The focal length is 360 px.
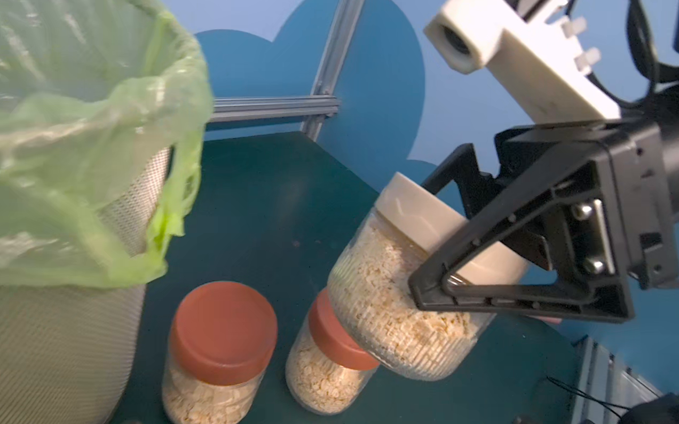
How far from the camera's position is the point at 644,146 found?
144 mm

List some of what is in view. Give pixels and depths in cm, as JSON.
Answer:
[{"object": "oatmeal", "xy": [370, 268], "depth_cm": 17.5}, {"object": "beige lid", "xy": [415, 212], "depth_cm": 16.8}]

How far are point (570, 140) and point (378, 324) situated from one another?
0.111 meters

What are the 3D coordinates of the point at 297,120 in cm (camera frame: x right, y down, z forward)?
(-10.0, -19.6, 82.5)

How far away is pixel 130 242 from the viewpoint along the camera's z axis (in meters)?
0.163

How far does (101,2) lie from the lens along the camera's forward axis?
8.88 inches

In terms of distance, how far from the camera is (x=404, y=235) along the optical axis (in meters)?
0.169

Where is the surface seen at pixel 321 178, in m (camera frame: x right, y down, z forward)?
(-0.038, -0.060, 0.705)

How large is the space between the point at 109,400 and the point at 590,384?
639mm

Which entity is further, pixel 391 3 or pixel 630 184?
pixel 391 3

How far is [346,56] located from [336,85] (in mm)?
60

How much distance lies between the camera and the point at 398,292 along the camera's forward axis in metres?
0.169

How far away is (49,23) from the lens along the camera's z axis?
0.752 feet

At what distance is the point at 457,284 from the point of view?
160 mm

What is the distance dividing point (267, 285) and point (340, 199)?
26.4cm

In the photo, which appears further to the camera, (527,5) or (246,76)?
(246,76)

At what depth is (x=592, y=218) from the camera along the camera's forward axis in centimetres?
14.8

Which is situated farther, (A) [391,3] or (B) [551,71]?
(A) [391,3]
